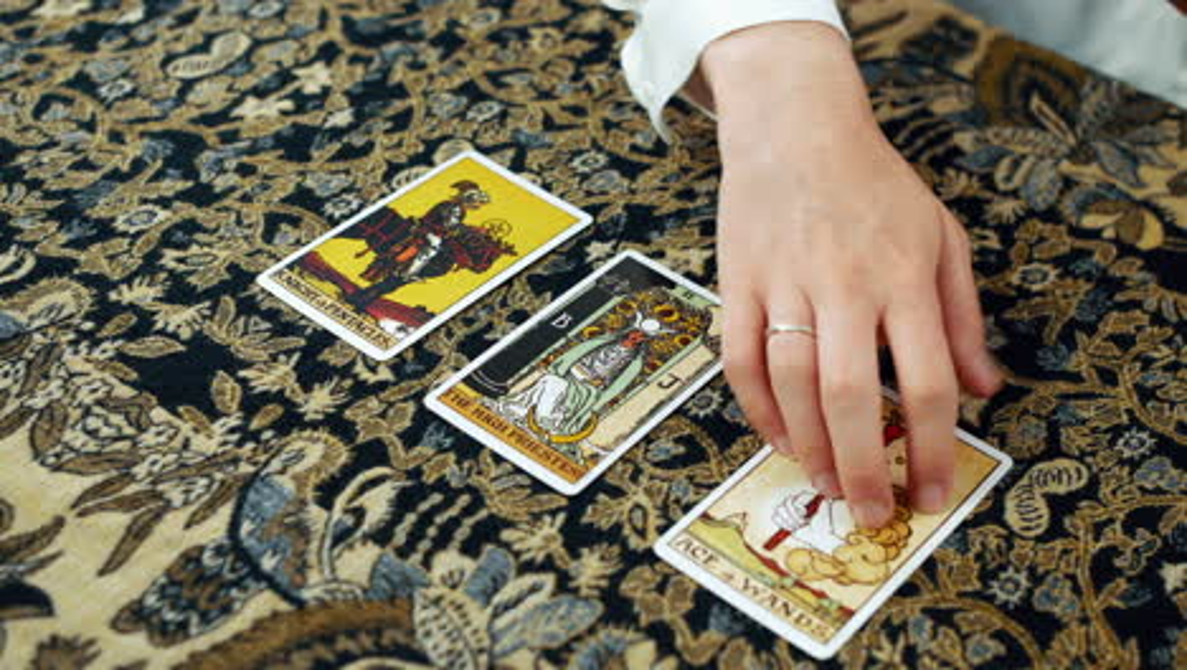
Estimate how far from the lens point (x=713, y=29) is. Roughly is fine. Somewhere near 699 mm.
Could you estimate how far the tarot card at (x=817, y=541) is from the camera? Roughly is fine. 645 mm or so.
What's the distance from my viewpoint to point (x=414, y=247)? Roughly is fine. The camera is 752 mm from point (x=414, y=247).
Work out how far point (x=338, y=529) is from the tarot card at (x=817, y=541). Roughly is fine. Roughly 162 mm in a straight line.
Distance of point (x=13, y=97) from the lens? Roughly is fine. About 846 mm.
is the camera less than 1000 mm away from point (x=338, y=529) yes
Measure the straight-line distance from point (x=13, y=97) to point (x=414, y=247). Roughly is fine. approx 220 mm
